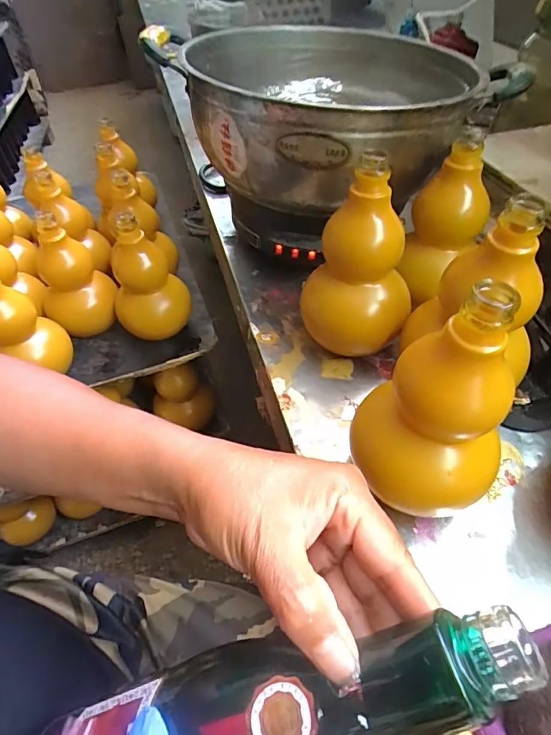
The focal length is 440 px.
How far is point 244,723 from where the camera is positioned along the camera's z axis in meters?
0.163

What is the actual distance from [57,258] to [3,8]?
191.4 cm

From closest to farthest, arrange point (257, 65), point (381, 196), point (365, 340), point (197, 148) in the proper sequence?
point (381, 196), point (365, 340), point (257, 65), point (197, 148)

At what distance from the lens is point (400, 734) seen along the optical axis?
0.499 ft

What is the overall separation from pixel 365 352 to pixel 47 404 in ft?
0.892

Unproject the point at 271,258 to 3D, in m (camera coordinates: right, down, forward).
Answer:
(-0.005, -0.129, 0.527)

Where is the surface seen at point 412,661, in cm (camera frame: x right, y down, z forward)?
(4.8, 10.2, 15.4)

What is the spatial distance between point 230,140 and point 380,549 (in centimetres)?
38.3

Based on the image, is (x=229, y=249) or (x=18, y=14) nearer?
(x=229, y=249)

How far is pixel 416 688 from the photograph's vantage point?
0.498 ft

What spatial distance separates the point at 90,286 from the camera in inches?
23.64

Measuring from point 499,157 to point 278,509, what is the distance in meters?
0.426

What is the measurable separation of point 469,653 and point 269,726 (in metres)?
0.076

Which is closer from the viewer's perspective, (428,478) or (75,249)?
(428,478)

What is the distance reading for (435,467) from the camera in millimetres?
289

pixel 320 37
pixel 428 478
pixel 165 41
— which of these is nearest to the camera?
pixel 428 478

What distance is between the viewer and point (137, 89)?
2.088 m

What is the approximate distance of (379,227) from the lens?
359mm

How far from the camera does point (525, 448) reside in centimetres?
37.4

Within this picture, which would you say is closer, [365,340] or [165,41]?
[365,340]

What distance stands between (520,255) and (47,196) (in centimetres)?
59.3

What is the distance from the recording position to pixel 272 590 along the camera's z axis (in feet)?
0.540

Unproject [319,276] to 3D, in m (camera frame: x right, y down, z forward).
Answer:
(0.041, -0.084, 0.411)
